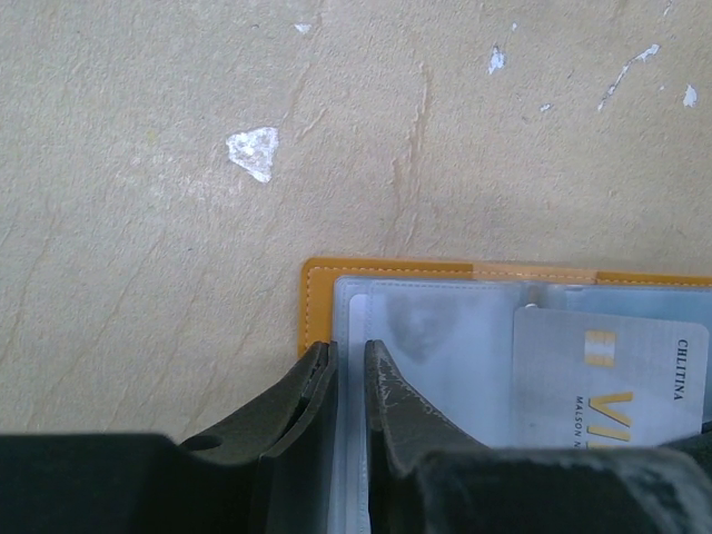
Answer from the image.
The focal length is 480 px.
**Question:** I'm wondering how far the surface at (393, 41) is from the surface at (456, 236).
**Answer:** ~0.067 meters

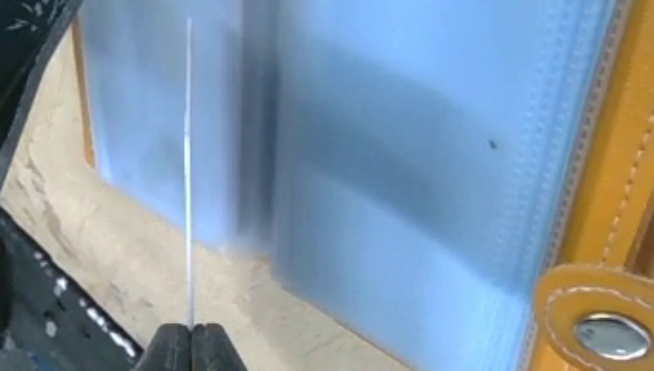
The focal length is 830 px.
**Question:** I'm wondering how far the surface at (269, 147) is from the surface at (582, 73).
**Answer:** ~0.078 meters

